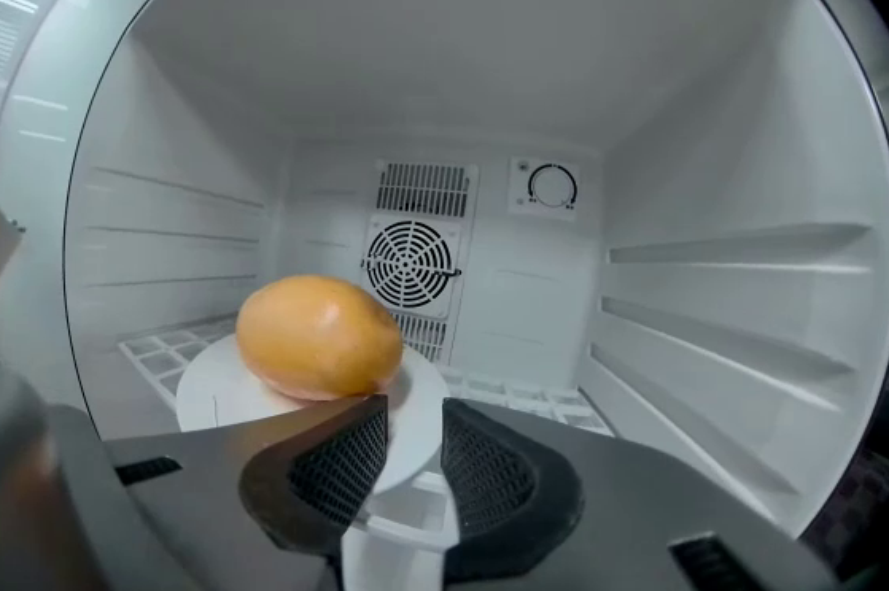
[request] Before the grasp: does the fan grille at 409,264 fit within a 110 millimetres grip aperture? Yes or no?
[reply] Yes.
